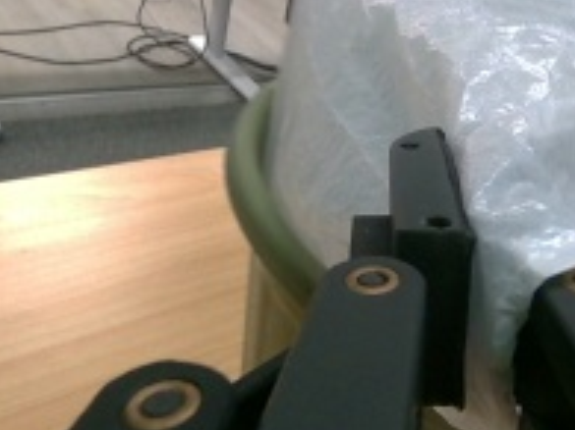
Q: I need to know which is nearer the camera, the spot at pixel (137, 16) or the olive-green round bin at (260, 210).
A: olive-green round bin at (260, 210)
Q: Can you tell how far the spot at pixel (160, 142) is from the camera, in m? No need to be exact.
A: 1.77
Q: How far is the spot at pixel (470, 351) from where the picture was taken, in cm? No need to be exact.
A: 9
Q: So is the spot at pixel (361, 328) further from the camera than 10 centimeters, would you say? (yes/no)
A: no
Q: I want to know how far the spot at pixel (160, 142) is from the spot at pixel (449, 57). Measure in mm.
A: 1694
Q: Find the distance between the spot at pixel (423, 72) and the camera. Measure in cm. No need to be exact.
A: 13
